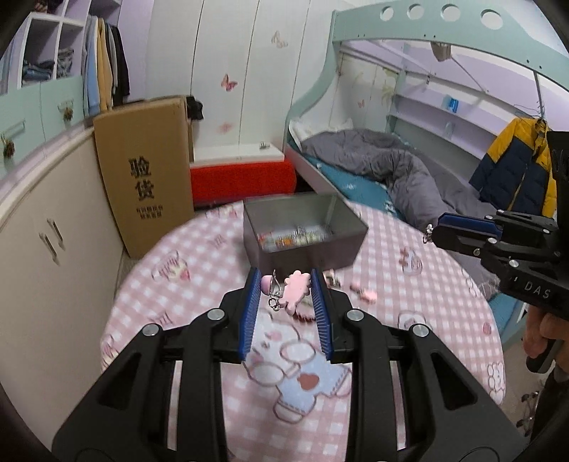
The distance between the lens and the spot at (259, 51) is 49.3 inches.
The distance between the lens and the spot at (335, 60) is 56.8 inches.
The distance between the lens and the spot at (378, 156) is 47.4 inches.
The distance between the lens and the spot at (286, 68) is 55.2 inches.
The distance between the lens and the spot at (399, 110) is 73.2 inches.
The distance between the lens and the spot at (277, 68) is 54.2 inches.
